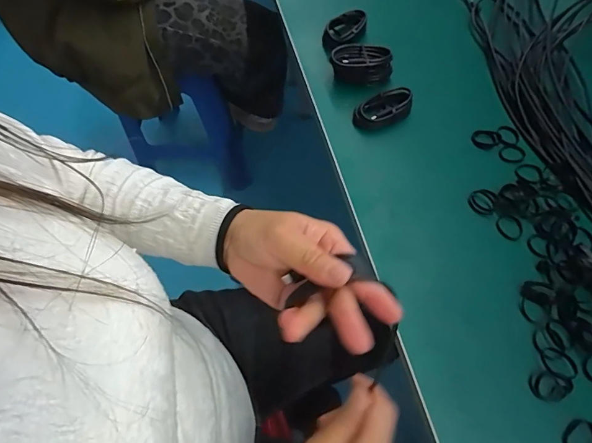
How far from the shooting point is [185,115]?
101.9 cm

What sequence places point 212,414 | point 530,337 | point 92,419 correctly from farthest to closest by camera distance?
point 530,337, point 212,414, point 92,419

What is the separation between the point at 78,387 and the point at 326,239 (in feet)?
0.549

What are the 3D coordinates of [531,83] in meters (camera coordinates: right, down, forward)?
(0.287, -0.168, 0.459)

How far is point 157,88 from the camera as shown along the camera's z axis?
0.826 metres

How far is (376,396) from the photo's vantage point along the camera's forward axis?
0.944ft

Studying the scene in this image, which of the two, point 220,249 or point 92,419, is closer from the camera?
point 92,419

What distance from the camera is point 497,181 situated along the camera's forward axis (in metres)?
0.408

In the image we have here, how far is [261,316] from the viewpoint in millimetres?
496

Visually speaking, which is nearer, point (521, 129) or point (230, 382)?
point (230, 382)

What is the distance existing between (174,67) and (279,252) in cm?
71.8

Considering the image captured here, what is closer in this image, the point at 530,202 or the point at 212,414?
the point at 212,414

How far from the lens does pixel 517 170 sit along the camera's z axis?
0.416m

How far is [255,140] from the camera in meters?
1.092

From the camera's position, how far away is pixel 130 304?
0.206m

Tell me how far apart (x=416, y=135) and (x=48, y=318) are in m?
0.412

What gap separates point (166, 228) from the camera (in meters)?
0.319

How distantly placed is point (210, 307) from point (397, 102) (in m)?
0.350

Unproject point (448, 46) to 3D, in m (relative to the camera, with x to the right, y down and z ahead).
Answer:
(0.218, -0.251, 0.536)

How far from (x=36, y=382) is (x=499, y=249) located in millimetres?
385

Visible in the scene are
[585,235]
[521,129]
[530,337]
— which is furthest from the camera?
[521,129]

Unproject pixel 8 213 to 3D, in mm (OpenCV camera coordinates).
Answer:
(-145, -4, 187)

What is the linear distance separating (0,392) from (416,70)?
54.0 cm
